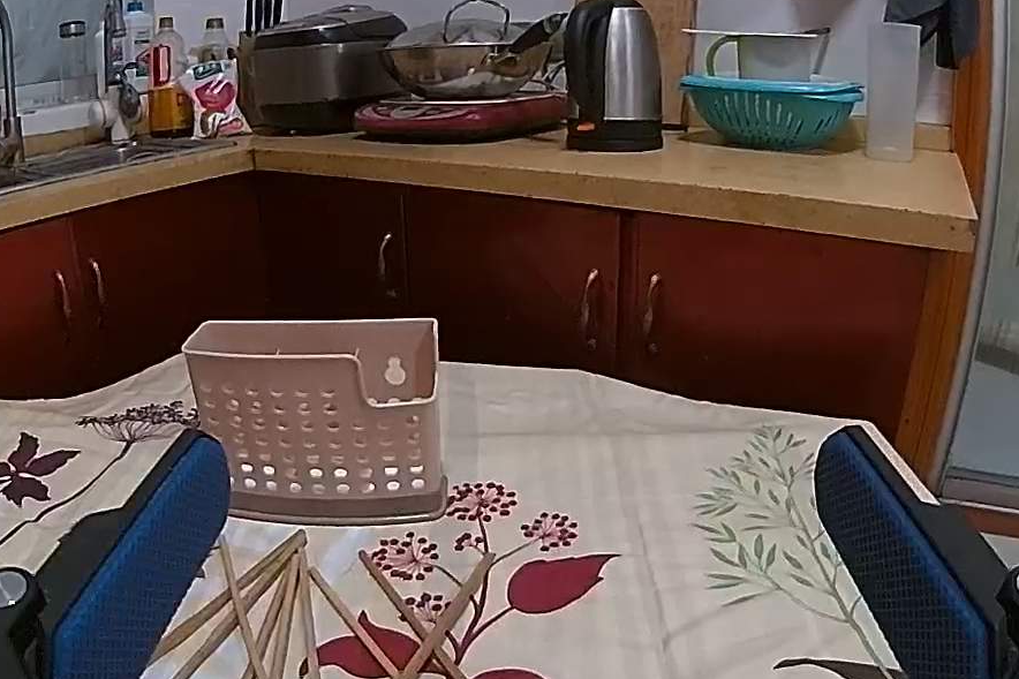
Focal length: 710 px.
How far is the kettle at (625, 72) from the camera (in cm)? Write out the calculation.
Actual size: about 14.1 cm
Endpoints: (567, 74), (661, 71)
Size in the image = sqrt((661 - 567)^2 + (74 - 71)^2) = 94 px
Distance from the camera = focal length * actual size / size in the image = 710 * 14.1 / 94 = 106.5 cm
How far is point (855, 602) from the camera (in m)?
0.395
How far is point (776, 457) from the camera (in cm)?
58.2
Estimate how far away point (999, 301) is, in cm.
130.8
